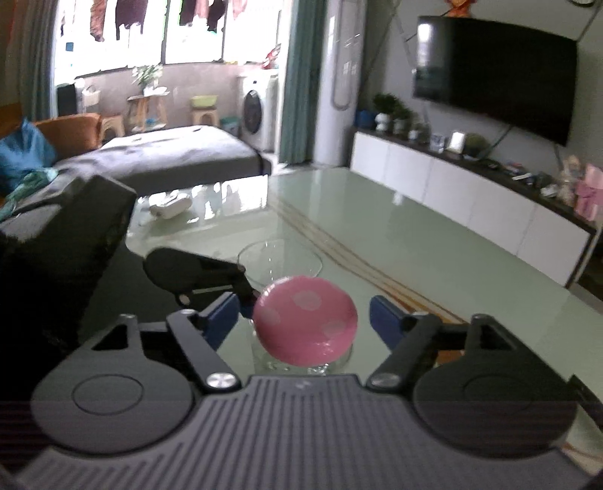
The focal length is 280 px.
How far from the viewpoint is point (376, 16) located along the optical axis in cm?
230.1

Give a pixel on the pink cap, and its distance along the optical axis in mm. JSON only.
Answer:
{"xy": [305, 320], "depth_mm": 170}

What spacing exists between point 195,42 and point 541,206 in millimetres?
4248

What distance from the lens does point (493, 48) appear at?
1.38 meters

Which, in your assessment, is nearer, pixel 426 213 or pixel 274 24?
pixel 426 213

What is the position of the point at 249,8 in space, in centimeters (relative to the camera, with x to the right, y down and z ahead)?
(-80.9, -340.7, 301.5)

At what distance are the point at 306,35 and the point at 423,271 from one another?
300.9 cm

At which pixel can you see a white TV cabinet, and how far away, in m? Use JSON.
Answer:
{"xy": [471, 189], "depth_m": 1.695}

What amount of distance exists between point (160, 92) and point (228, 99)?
3.714ft

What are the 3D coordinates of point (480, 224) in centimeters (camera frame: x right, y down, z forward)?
(124.0, -11.3, 169.2)

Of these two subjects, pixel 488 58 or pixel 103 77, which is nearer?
pixel 488 58

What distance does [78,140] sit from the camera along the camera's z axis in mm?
1236

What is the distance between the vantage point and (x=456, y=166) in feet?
5.75

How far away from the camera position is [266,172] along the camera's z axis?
53.21 inches

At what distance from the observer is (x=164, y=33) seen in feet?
8.53

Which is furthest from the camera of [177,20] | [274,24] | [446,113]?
[274,24]

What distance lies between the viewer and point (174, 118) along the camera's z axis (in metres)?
3.27

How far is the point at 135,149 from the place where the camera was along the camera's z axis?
1.18 m

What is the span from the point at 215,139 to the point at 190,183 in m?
0.49
